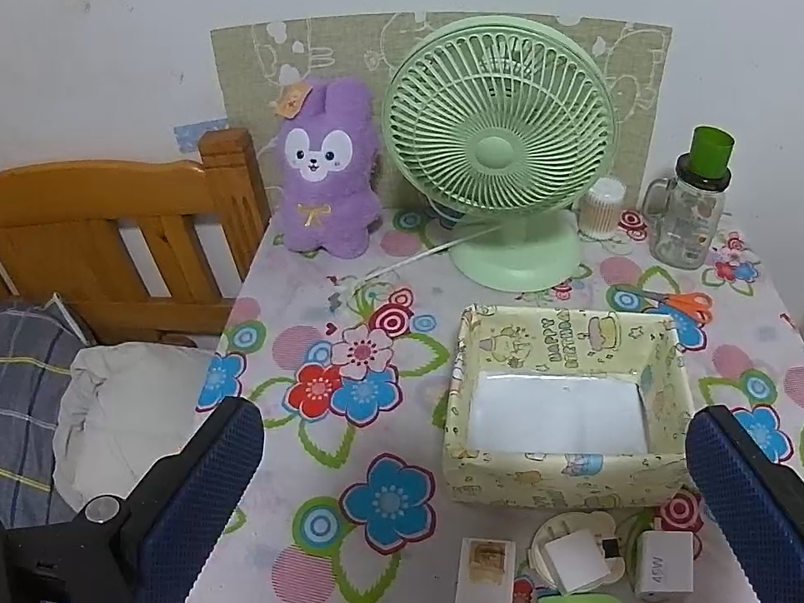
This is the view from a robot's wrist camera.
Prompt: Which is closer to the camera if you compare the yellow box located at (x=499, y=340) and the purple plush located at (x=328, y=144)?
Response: The yellow box

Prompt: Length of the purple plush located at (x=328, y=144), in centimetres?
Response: 21.7 centimetres

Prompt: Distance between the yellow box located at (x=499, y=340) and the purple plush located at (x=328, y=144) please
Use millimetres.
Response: 317 millimetres

